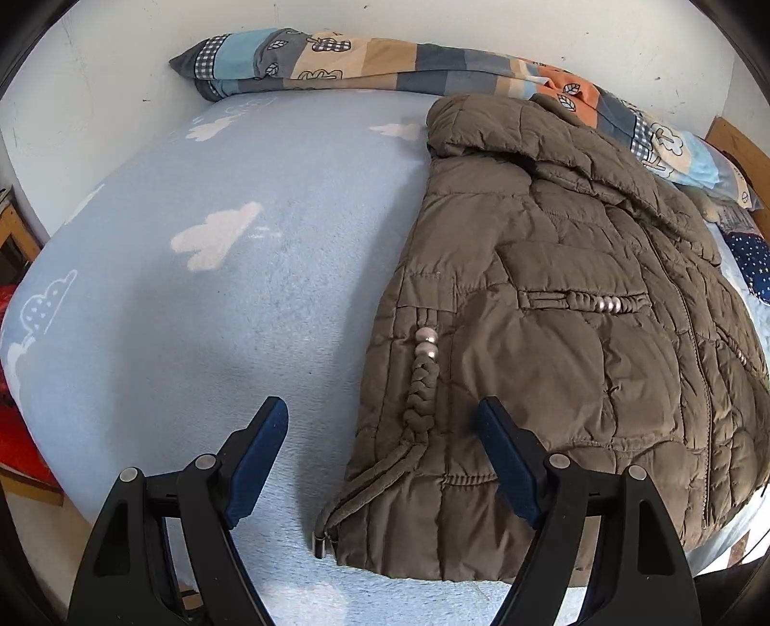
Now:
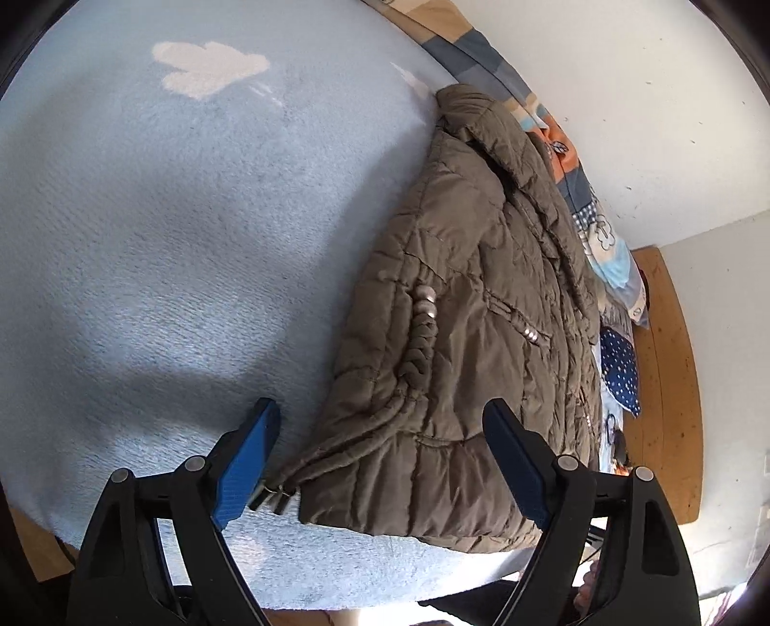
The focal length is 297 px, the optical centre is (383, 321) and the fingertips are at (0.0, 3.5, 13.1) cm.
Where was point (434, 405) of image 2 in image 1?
[453, 441]
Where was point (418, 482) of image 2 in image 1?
[444, 525]
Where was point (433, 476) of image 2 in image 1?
[461, 517]
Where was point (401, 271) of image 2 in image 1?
[394, 327]
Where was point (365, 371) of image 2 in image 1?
[366, 429]
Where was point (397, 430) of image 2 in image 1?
[405, 476]
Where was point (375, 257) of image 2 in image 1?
[372, 324]
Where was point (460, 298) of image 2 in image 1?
[471, 319]
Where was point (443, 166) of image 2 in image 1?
[432, 197]
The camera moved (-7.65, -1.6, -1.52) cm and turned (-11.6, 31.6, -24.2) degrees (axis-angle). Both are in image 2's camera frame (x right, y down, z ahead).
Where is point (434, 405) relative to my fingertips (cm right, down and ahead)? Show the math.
Match in image 1: (453, 441)
Lens distortion: small
Without the rotation = (453, 441) rotated by (11.6, -31.6, 24.2) degrees = (245, 364)
Parallax in x = 245 - 434 = -189 px
Pixels from centre = 245 - 383 = -138 px
Depth = (focal length * move right - pixels from centre * move ahead) / parallax = (297 * (-7.65) - (-138) * (-1.52)) / (-189) = (-2272.05 - 209.76) / (-189) = -2481.81 / (-189) = 13.1 cm
Right of the camera ~ 2.4 cm
Down from the camera ~ 3.8 cm
From the fingertips = (right, down, depth) - fingertips = (2.4, 3.8, 13.1) - (0.0, 3.5, 13.1) = (2.4, 0.3, 0.0) cm
Is that point where the fingertips would close? maybe
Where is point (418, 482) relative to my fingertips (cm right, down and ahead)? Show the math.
Match in image 1: (444, 525)
Lens distortion: large, but it mostly cancels out here
Without the rotation = (444, 525) rotated by (11.6, -31.6, 24.2) degrees = (202, 436)
Parallax in x = 202 - 418 = -216 px
Pixels from centre = 202 - 383 = -181 px
Depth = (focal length * move right - pixels from centre * move ahead) / parallax = (297 * (-7.65) - (-181) * (-1.52)) / (-216) = (-2272.05 - 275.12) / (-216) = -2547.17 / (-216) = 11.8 cm
Right of the camera ~ 1.6 cm
Down from the camera ~ 7.2 cm
From the fingertips = (right, down, depth) - fingertips = (1.6, 7.2, 11.8) - (0.0, 3.5, 13.1) = (1.6, 3.7, -1.3) cm
Is that point where the fingertips would close? no
